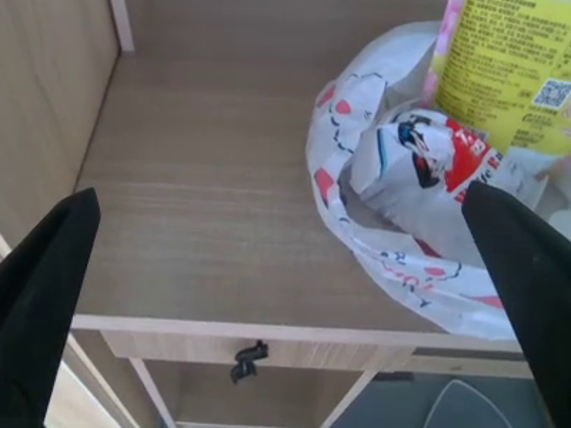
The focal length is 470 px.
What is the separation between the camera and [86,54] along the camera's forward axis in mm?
434

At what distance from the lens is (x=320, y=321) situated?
0.375 metres

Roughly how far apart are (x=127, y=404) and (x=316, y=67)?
55.0cm

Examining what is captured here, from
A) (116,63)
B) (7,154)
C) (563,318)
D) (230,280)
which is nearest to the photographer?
(563,318)

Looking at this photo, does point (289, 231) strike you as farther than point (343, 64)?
No

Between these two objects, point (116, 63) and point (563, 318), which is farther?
point (116, 63)

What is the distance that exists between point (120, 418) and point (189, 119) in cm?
47.5

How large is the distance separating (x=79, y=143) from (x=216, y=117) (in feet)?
0.466

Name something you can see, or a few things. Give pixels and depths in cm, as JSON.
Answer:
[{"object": "yellow-pink pouch", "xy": [528, 42], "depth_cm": 38.6}, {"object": "white-and-red packet", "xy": [423, 156], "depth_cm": 41.3}, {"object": "shopping bag", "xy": [329, 170], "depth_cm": 32.7}]

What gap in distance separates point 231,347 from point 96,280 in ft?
0.466

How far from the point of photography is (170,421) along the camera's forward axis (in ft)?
2.714

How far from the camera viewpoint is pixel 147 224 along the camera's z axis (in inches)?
16.00

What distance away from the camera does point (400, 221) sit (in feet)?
1.378

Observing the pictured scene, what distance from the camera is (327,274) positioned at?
399 millimetres

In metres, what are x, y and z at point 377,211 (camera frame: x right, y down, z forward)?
(0.080, -0.002, 0.433)

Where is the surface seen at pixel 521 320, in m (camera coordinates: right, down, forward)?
(0.052, 0.024, 0.110)

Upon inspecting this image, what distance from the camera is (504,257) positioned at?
0.380 feet

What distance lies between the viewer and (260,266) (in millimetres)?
396
